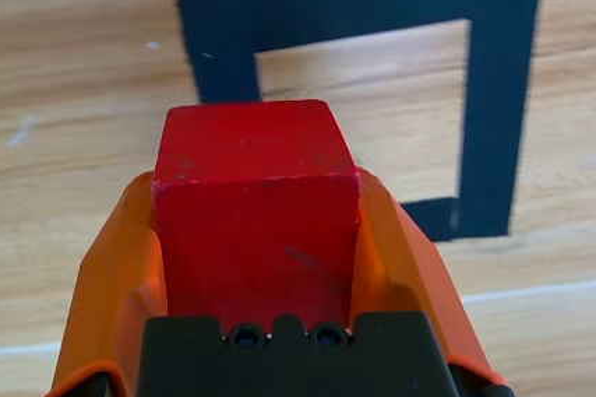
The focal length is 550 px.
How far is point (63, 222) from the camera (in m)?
0.20
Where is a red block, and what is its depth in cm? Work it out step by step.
Location: (256, 185)
Edges: (156, 219), (358, 212)
Span in pixels = √((358 - 156)² + (219 - 212)²) = 202 px
True span ≈ 4.0 cm
Depth = focal length · true span / span in pixels = 550 · 4.0 / 202 = 10.9 cm
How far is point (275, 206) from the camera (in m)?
0.11
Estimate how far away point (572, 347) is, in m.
0.23
